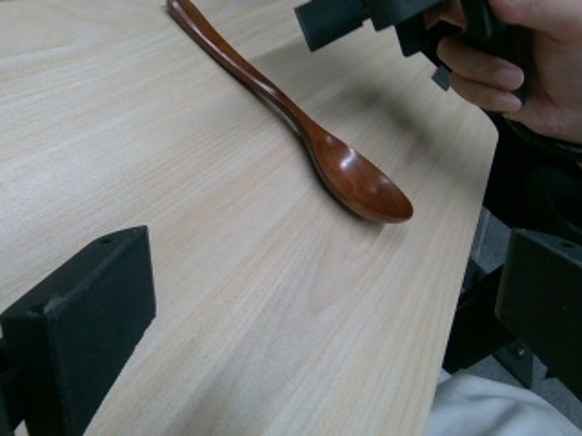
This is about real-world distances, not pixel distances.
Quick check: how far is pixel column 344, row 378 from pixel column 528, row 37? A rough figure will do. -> The distance is about 9 inches.
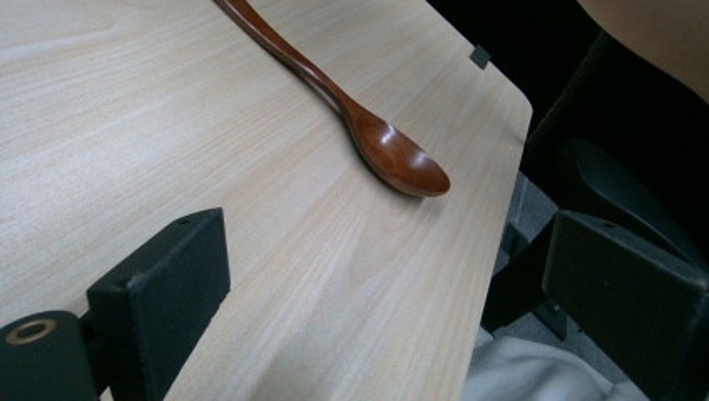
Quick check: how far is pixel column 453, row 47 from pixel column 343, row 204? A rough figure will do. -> The distance is about 11 inches.
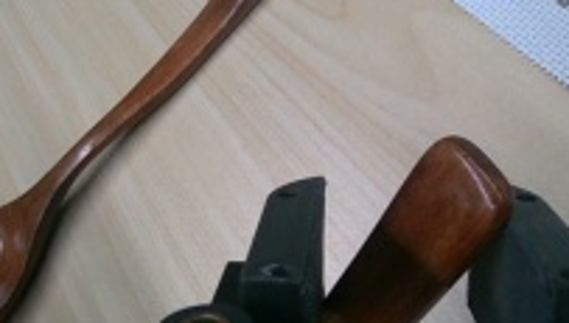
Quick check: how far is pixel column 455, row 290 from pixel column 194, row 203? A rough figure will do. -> The distance is about 3 inches.
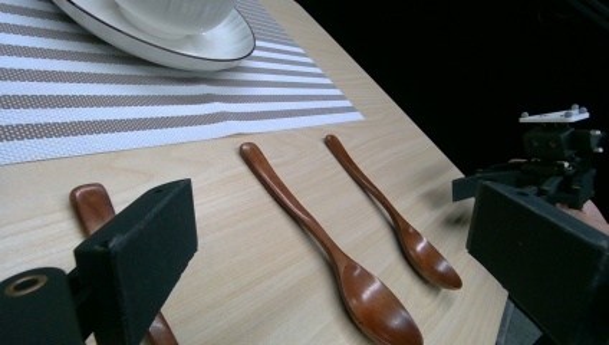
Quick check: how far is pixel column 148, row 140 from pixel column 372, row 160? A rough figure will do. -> The distance is about 9 inches.
